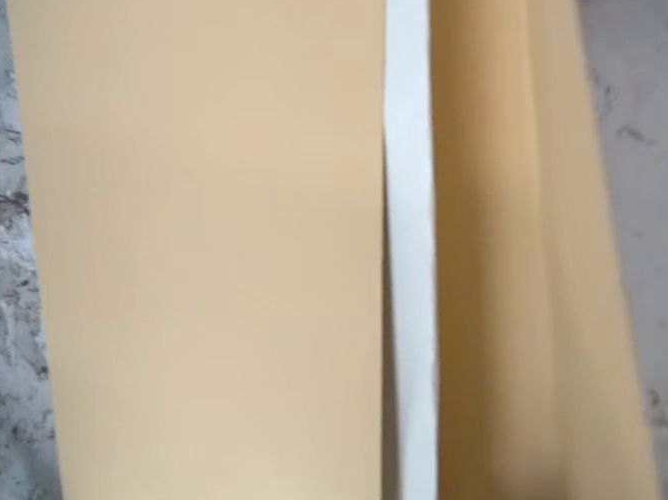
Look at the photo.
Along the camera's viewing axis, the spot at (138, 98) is 5.6 inches out.
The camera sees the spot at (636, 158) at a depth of 4.1 inches.
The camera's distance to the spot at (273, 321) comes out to 4.7 inches.
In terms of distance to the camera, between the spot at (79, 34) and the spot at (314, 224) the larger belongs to the spot at (79, 34).
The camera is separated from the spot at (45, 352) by 6.5 inches.
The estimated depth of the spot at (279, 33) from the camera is 4.7 inches.
